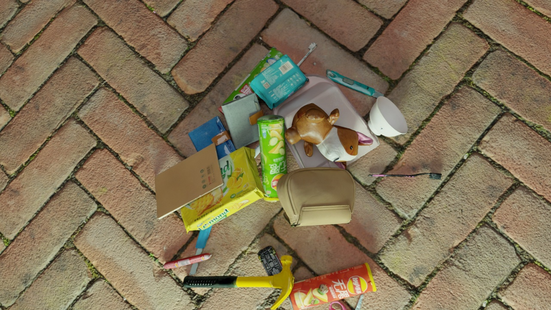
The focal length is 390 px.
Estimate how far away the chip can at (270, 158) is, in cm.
102.9
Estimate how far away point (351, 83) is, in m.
1.098
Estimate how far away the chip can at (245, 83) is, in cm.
110.7
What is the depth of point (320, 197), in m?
0.955
